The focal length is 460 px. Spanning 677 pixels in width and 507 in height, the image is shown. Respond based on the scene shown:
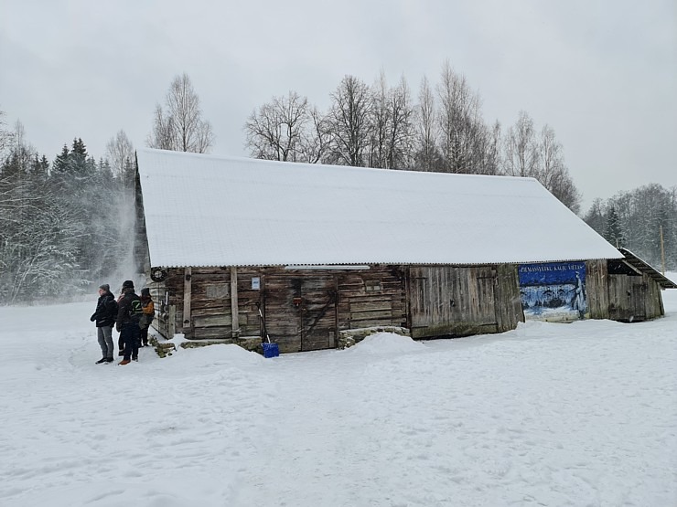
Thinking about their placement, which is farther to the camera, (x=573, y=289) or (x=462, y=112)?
(x=462, y=112)

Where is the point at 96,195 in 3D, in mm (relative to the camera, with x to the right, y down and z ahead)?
(-23797, -5668, 44875)

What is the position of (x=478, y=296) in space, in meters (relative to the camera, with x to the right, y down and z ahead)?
(4.56, 1.41, 14.91)

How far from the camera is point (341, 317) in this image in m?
13.3

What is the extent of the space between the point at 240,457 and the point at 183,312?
720 cm

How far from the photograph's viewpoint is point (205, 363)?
402 inches

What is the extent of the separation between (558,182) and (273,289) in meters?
35.5

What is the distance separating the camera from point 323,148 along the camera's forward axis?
33.7 m

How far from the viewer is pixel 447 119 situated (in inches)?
1341

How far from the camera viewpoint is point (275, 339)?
12.5 meters

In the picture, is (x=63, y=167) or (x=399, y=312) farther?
(x=63, y=167)

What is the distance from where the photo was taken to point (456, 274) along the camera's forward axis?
1465 cm

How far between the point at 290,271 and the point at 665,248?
64579 mm

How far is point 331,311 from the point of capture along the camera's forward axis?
13.1m

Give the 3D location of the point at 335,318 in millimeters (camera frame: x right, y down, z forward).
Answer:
(-92, 1875, 13172)

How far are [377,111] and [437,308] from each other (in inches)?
933

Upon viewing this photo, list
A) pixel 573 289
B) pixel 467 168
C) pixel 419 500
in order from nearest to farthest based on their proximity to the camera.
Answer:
pixel 419 500 → pixel 573 289 → pixel 467 168

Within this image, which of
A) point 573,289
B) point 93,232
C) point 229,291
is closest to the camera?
point 229,291

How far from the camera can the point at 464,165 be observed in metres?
33.1

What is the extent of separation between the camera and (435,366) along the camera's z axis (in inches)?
375

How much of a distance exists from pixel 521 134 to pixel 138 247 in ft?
111

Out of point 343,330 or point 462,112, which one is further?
point 462,112

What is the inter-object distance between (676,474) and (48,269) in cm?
3867
